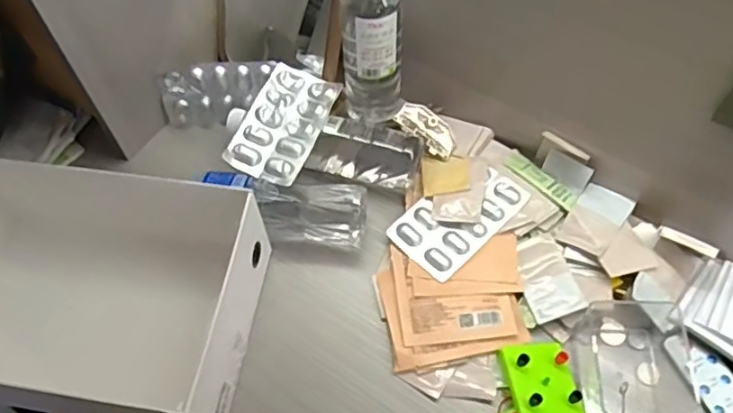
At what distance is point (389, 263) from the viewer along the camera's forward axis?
630 mm

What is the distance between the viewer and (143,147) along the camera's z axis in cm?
72.1

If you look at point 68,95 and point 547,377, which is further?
point 68,95

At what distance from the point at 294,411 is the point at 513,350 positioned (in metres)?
0.21

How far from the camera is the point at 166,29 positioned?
67.6 centimetres

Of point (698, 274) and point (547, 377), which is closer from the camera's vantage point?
point (547, 377)

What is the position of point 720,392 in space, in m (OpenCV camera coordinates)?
(0.318, 0.168, 0.555)

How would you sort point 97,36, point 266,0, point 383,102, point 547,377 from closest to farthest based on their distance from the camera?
point 547,377 → point 97,36 → point 383,102 → point 266,0

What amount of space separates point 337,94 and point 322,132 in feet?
0.15

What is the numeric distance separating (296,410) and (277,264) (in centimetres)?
15.3

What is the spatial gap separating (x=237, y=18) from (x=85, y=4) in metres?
0.20

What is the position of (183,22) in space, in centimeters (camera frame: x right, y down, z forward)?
(-20.1, -19.9, 68.9)

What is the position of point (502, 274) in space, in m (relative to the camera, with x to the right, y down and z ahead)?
(0.132, 0.067, 0.608)

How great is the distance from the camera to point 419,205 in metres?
0.65

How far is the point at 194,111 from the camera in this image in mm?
724

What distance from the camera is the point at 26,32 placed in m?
0.66

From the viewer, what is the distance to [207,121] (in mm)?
737

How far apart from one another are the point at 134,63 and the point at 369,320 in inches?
14.46

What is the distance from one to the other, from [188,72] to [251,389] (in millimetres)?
353

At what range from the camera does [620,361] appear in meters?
0.58

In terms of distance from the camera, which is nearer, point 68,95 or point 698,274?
point 698,274

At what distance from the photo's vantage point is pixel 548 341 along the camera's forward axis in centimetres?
57.8

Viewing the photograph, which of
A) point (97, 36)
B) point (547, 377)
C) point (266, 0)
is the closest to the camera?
point (547, 377)
